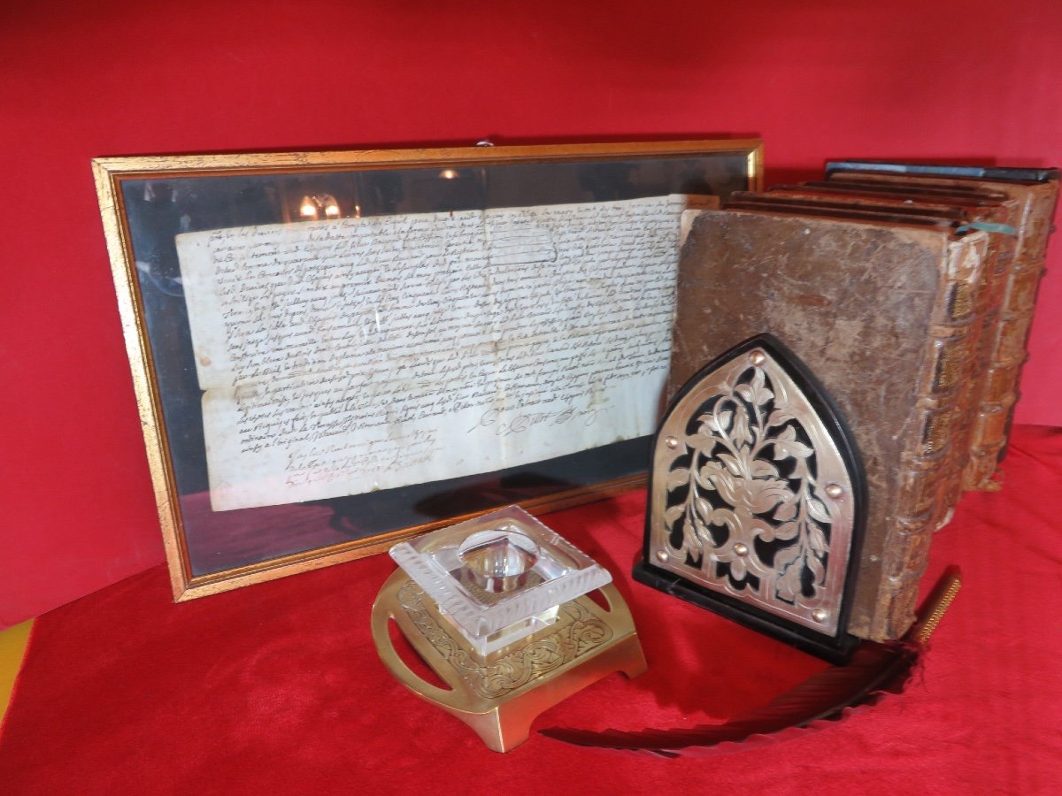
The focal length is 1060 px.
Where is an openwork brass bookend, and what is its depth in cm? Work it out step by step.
Location: (758, 498)
Endpoints: (733, 348), (784, 638)
Span in pixels = √((784 - 733)² + (638 - 348)²) = 294 px
Physical span ≈ 16.5 cm
Distance from the camera = focal length × physical span / span in pixels = 1060 × 16.5 / 294 = 59.5 cm
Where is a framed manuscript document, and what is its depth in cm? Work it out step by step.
Location: (396, 336)
Endpoints: (142, 400), (758, 182)
Span in pixels = √((758 - 142)² + (400 - 182)²) = 653 px
Physical span ≈ 40.5 cm
Distance from the camera = focal length × physical span / span in pixels = 1060 × 40.5 / 653 = 65.7 cm
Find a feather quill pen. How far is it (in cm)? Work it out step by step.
Location: (796, 701)
Endpoints: (550, 737), (958, 590)
Span in pixels = √((958 - 550)² + (737 - 590)²) = 434 px
Physical span ≈ 22.9 cm
Distance from the camera = focal length × physical span / span in pixels = 1060 × 22.9 / 434 = 55.9 cm
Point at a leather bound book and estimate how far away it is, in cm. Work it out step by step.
Location: (854, 354)
Endpoints: (784, 213), (911, 621)
Span in pixels = √((911 - 784)² + (621 - 213)²) = 427 px
Physical span ≈ 22.8 cm
Distance from the camera = focal length × physical span / span in pixels = 1060 × 22.8 / 427 = 56.6 cm
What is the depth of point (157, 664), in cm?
59.2
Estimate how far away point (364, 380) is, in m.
0.653
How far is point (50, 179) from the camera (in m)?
0.577
